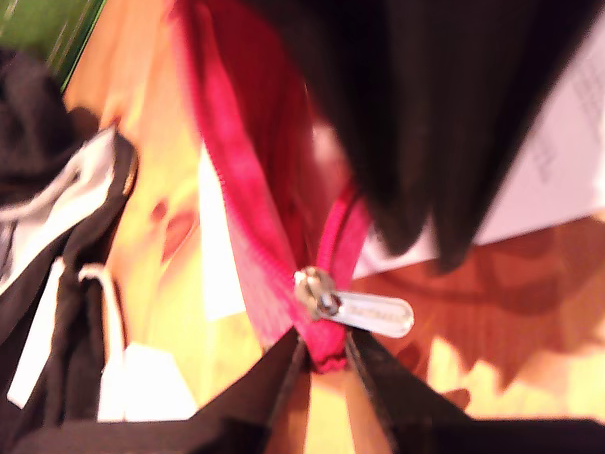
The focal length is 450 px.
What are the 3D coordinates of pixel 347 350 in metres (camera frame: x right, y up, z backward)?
(0.011, -0.031, -0.111)

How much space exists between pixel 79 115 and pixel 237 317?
0.852 ft

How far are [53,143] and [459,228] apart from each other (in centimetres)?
33.3

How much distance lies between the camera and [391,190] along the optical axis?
4.21 inches

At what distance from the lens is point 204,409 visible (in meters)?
0.083

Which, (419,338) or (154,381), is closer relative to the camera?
(419,338)

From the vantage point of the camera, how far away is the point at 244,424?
6.8cm

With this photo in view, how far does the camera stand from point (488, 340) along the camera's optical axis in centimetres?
19.8

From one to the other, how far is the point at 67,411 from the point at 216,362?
0.102 meters

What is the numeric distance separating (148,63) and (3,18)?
0.121 m

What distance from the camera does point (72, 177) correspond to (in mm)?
348

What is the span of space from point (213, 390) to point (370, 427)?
0.603 feet

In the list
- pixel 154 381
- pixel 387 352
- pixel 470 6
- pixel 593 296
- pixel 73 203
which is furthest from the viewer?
pixel 73 203

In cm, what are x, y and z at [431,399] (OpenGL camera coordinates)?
(2.4, -3.2, -8.3)

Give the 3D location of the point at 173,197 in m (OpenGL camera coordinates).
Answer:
(-0.090, 0.021, -0.318)

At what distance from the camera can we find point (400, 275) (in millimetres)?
225

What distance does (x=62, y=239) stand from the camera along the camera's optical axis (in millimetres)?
344

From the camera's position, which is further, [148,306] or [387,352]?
[148,306]

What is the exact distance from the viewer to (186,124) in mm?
334

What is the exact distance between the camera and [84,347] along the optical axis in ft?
0.982

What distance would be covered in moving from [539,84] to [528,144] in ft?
0.518

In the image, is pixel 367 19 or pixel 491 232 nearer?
pixel 367 19

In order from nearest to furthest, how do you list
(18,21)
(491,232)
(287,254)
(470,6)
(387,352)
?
(470,6), (387,352), (287,254), (491,232), (18,21)
